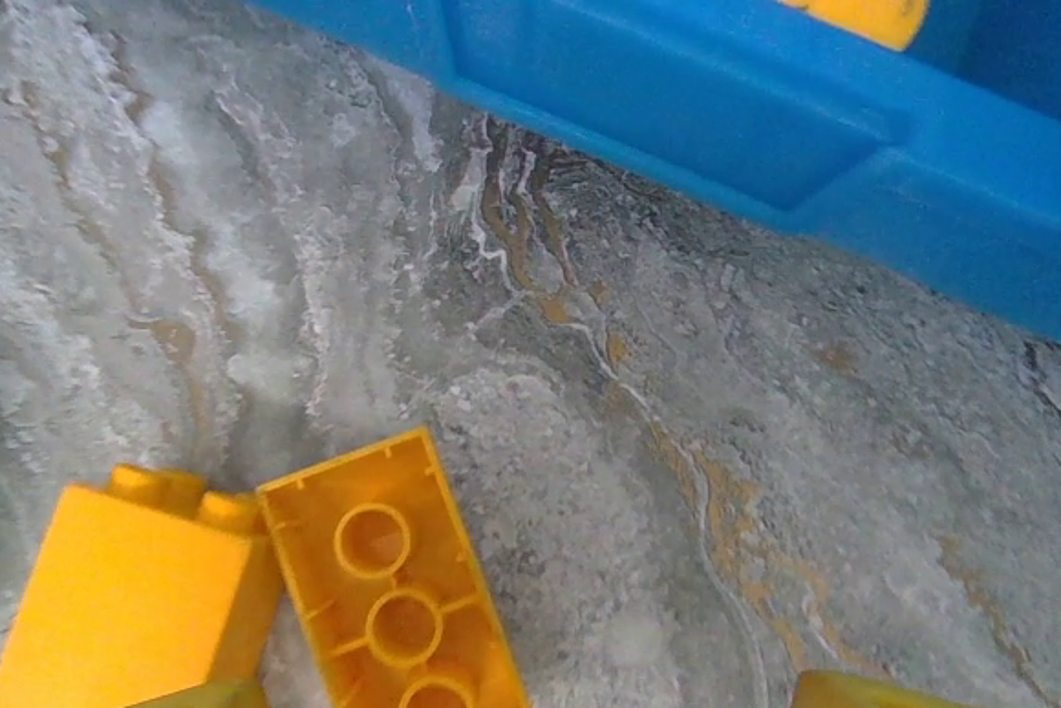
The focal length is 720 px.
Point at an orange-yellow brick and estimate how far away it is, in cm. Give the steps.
Location: (152, 590)
Endpoints: (31, 575), (259, 659)
Apparent size = √((259 − 31)² + (659 − 575)²) = 243 px
Actual size ≈ 4.1 cm
Distance = focal length × actual size / apparent size = 720 × 4.1 / 243 = 12.1 cm
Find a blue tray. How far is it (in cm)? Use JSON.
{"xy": [946, 160], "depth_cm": 9.8}
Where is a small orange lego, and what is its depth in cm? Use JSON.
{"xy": [385, 580], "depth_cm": 13.3}
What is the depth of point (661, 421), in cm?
15.1
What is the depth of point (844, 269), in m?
0.156
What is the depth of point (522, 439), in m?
0.149
